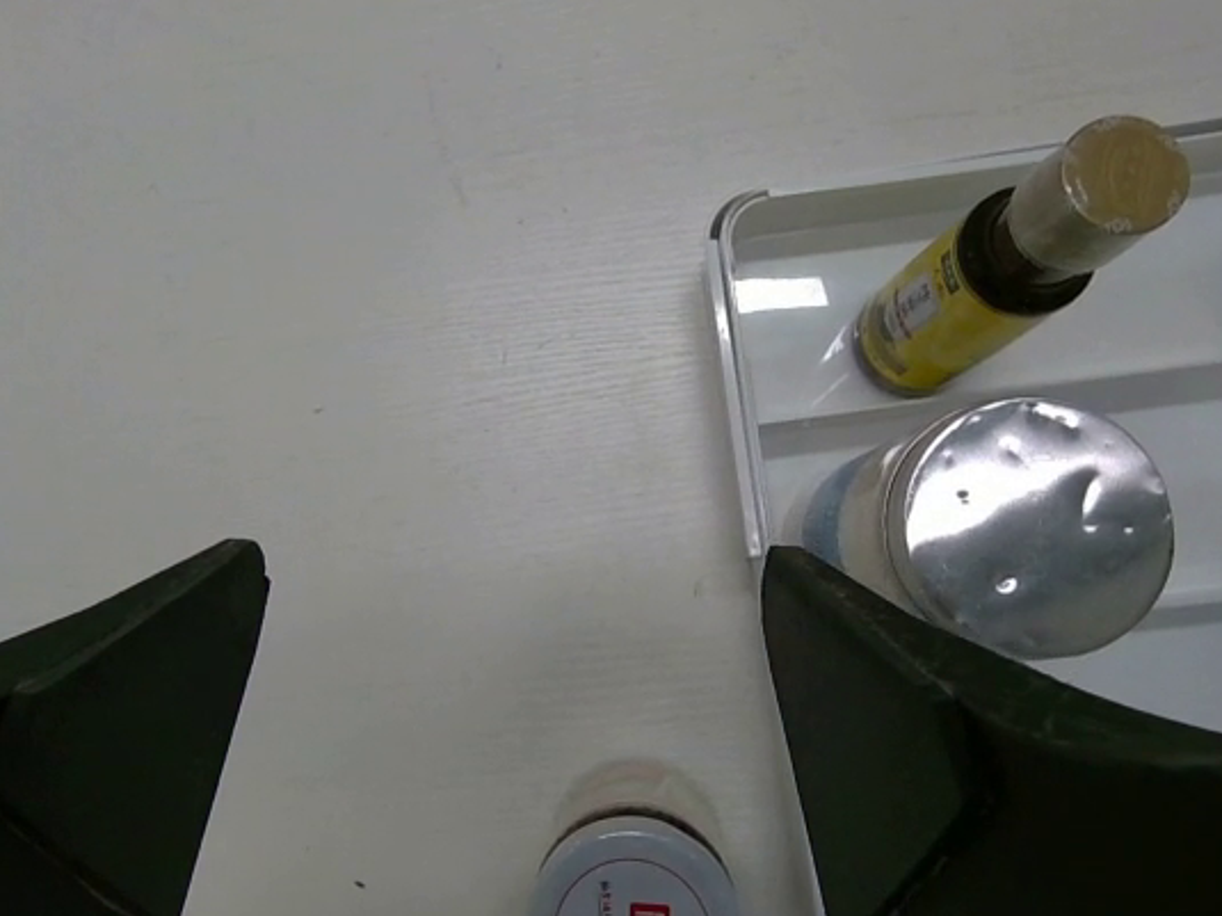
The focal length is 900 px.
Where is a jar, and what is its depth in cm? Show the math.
Location: (636, 905)
Edges: (537, 881), (729, 881)
Apparent size = 729 − 537 = 192 px
Physical size ≈ 5.4 cm
Distance = focal length × physical size ÷ apparent size = 900 × 5.4 ÷ 192 = 25.3 cm
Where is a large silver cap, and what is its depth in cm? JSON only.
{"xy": [1026, 505], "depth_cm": 19.0}
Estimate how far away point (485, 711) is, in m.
0.35
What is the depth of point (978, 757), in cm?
7.5
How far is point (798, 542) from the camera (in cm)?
34.1
